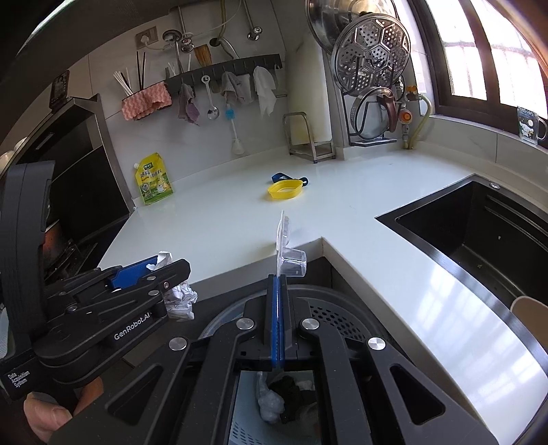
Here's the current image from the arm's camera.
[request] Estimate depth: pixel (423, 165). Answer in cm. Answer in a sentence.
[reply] Along the camera's viewing axis, pixel (423, 165) is 47.1 centimeters out.
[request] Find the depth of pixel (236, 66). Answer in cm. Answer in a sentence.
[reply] In camera coordinates, pixel (236, 66) has a depth of 55.6 centimeters.
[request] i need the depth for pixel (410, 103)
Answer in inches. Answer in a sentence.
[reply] The depth of pixel (410, 103) is 20.7 inches.
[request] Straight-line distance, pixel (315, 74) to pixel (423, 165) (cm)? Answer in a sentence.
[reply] Between pixel (315, 74) and pixel (423, 165), the distance is 39.9 centimeters.
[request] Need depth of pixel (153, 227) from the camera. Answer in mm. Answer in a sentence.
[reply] The camera sees pixel (153, 227) at a depth of 486 millimeters.
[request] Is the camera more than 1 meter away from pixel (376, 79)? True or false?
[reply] False.
